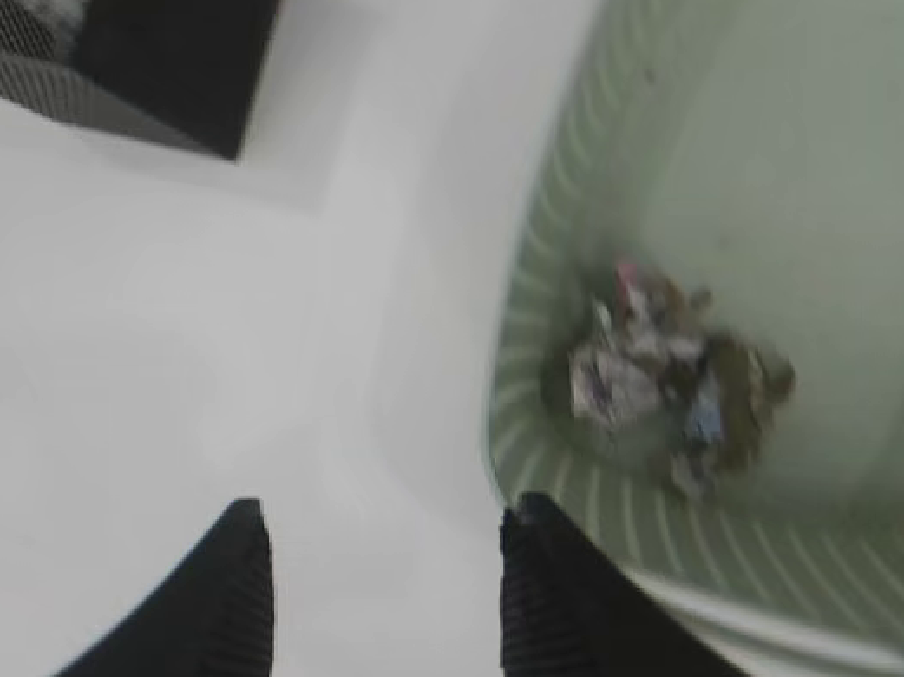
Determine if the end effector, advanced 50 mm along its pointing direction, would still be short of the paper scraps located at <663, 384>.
yes
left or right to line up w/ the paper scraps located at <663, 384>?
right
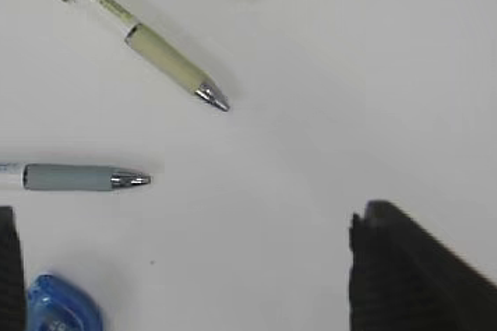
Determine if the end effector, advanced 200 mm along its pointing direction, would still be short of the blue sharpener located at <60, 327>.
no
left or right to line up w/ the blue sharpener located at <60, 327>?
left
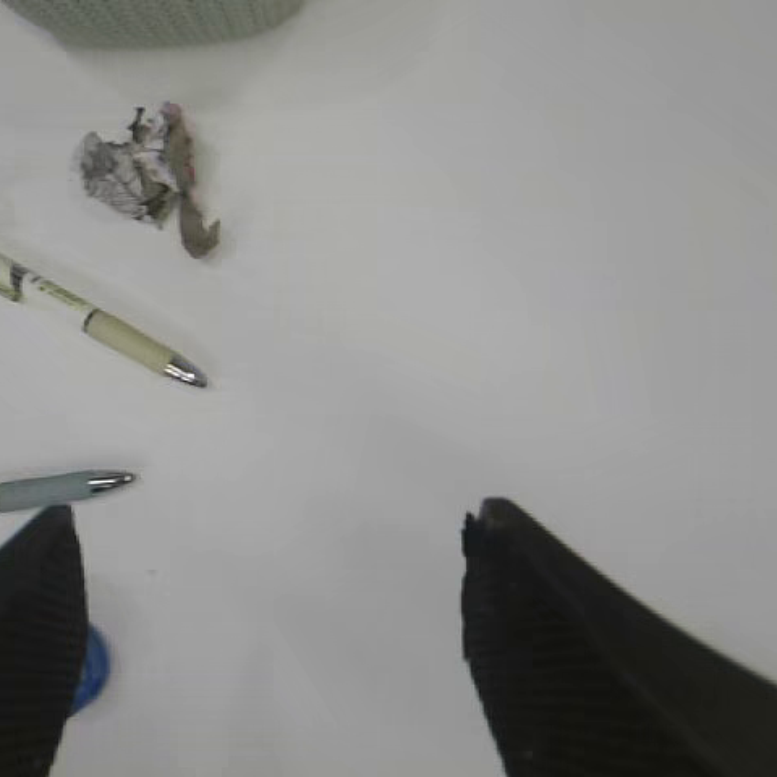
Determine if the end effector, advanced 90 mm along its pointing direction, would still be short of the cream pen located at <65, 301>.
yes
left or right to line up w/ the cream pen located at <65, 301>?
left
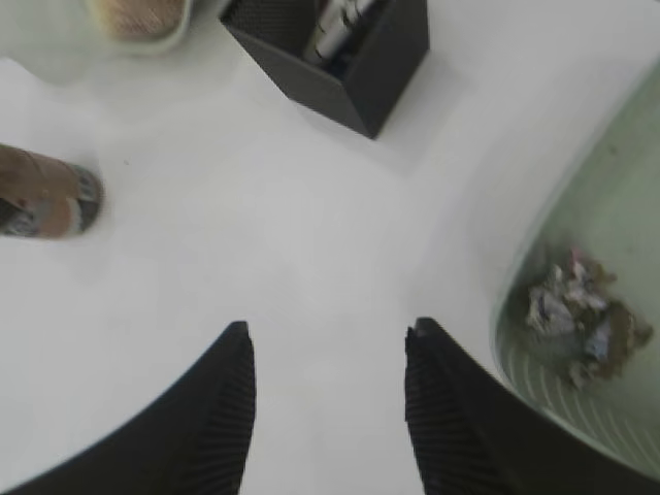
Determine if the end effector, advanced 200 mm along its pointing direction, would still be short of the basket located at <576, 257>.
no
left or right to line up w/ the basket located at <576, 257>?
right
